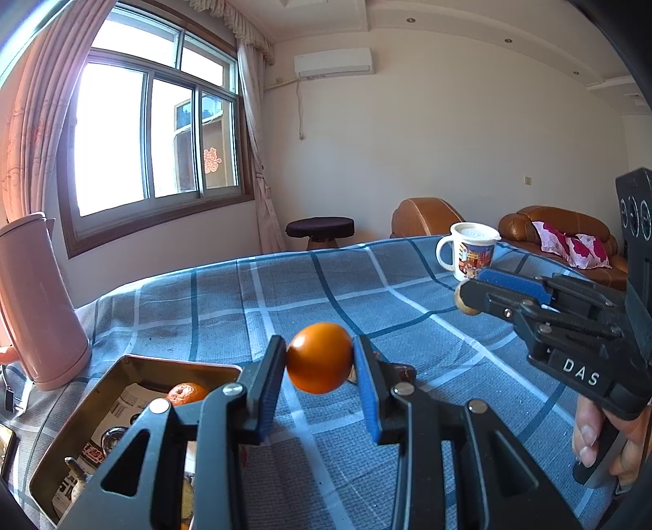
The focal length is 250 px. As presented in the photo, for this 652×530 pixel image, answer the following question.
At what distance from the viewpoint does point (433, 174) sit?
2.155 m

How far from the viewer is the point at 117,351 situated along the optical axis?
0.255 metres

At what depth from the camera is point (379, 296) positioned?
0.393 meters

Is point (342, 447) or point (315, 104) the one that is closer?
point (342, 447)

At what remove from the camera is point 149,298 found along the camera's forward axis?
0.336 meters

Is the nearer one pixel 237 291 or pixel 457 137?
pixel 237 291

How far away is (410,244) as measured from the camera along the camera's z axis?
1.570 feet

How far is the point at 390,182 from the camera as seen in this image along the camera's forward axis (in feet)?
7.487

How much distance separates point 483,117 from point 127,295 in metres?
3.040

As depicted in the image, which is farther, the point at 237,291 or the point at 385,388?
the point at 237,291

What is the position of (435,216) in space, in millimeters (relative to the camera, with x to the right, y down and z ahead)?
(663, -356, 1284)

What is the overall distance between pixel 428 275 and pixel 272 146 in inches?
97.21

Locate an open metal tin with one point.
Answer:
[78, 424]

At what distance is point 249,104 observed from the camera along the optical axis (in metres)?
1.819

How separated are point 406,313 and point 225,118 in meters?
2.411

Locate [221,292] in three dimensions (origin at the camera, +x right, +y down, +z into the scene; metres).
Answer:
(-0.151, 0.022, 0.368)

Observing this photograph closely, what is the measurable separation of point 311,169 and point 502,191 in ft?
6.868

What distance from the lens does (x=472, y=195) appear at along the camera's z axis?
2127 millimetres
